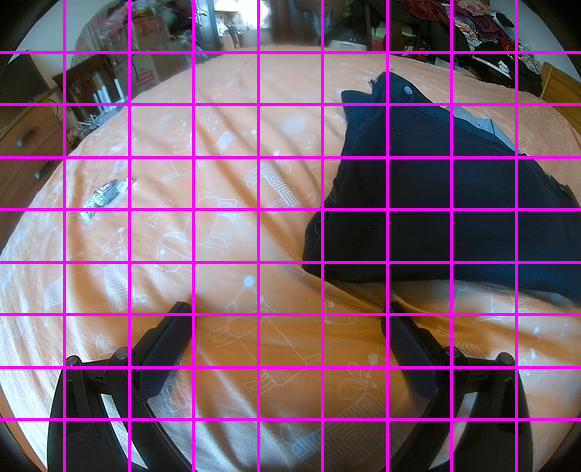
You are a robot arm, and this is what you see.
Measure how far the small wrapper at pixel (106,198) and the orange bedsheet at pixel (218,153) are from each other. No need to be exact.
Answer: 12cm.
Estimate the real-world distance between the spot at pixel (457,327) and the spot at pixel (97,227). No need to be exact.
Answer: 27cm.
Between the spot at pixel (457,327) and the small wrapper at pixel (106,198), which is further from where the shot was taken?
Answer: The small wrapper at pixel (106,198).
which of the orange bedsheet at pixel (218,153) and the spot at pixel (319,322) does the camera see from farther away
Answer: The orange bedsheet at pixel (218,153).
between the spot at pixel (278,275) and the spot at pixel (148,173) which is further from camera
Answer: The spot at pixel (148,173).
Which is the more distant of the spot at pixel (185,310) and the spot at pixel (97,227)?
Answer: The spot at pixel (97,227).
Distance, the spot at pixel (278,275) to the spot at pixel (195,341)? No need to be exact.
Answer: 6cm.
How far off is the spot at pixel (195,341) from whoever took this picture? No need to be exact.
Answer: 10cm.
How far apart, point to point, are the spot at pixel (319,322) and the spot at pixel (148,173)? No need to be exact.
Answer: 20cm.
